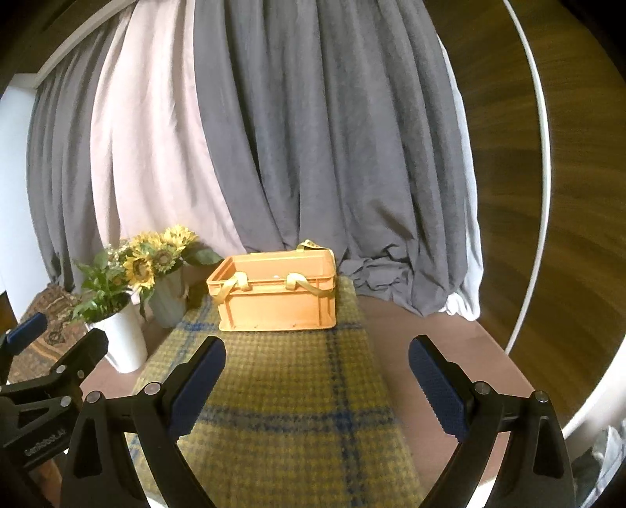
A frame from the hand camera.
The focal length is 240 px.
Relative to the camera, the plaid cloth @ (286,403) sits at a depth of 36 cm.
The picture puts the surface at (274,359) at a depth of 47 cm.
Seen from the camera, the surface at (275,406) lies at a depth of 35 cm.
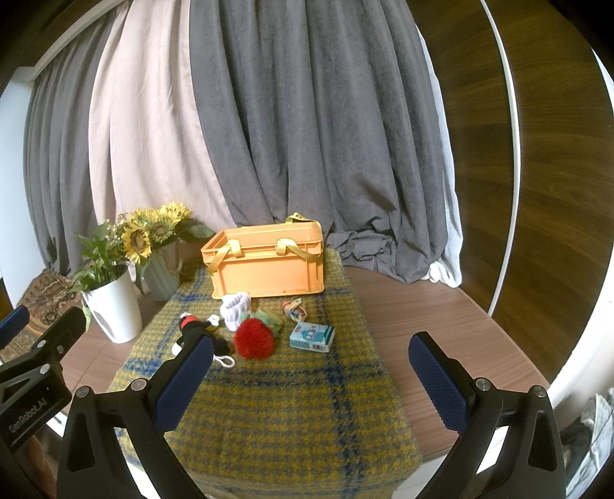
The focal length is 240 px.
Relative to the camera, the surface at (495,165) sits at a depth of 37 cm.
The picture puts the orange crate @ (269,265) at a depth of 55 cm.
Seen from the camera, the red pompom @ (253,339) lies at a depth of 38 cm.
